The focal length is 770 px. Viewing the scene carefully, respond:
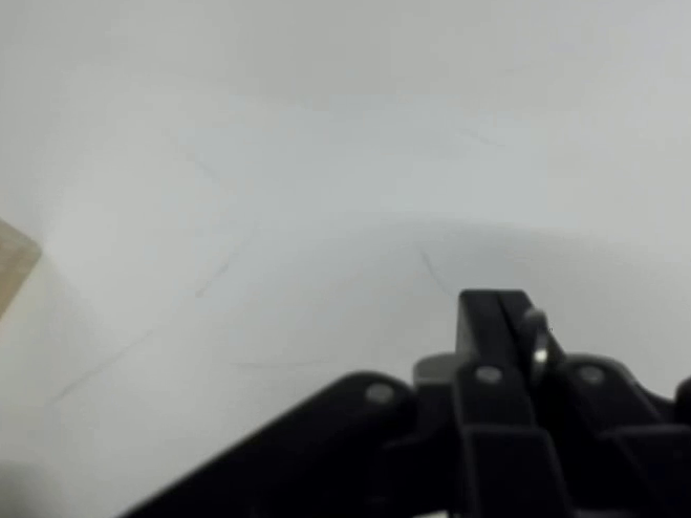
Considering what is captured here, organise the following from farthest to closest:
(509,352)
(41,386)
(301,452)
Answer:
(41,386), (509,352), (301,452)

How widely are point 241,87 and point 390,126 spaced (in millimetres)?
50

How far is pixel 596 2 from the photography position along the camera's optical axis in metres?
0.253

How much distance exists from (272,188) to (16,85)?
0.089 metres

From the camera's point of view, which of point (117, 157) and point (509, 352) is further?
point (117, 157)

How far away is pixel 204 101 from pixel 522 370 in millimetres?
155

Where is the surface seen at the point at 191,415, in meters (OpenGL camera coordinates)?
(-0.049, -0.050, -0.245)

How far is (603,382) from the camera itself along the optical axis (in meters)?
0.125

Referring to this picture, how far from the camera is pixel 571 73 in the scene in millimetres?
252

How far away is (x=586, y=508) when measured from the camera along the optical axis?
10.9 centimetres

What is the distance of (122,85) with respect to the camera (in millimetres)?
249

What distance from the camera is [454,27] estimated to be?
252 millimetres

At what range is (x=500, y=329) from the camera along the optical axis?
146mm

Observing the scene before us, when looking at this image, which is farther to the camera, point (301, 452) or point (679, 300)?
point (679, 300)

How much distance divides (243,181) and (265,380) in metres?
0.064

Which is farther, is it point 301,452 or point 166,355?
point 166,355

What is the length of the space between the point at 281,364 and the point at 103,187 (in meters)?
0.081

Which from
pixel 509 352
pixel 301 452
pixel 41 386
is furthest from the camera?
pixel 41 386

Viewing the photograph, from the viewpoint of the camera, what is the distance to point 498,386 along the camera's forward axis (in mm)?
124

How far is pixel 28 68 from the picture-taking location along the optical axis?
0.249 metres

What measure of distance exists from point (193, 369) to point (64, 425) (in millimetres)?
44

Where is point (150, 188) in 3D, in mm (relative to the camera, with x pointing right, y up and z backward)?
(-63, 23, -248)

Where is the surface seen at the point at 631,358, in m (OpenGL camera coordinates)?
(0.092, -0.032, -0.248)
